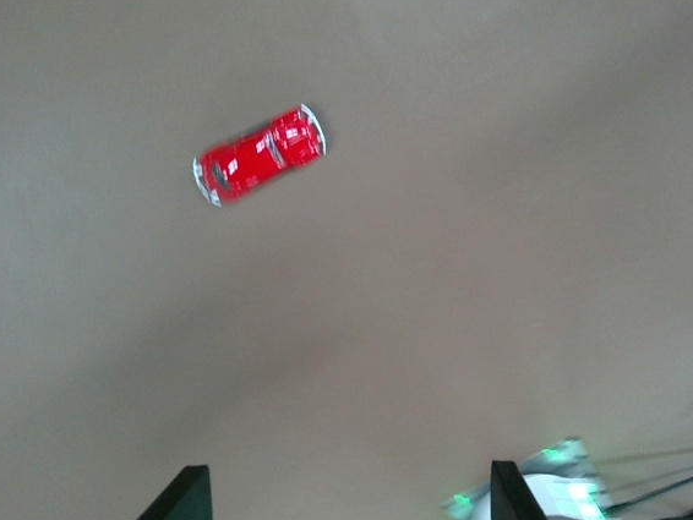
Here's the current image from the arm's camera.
Input: Need to know how long the toy car @ (234, 168) is before moving on. A rough figure will do.
Output: 12 centimeters
Input: Please check if the toy car @ (234, 168)'s width goes beyond 2 centimeters.
Output: yes
Input: At what distance from the camera does the toy car @ (234, 168) appear? A rough figure will do.
Output: 42 centimeters
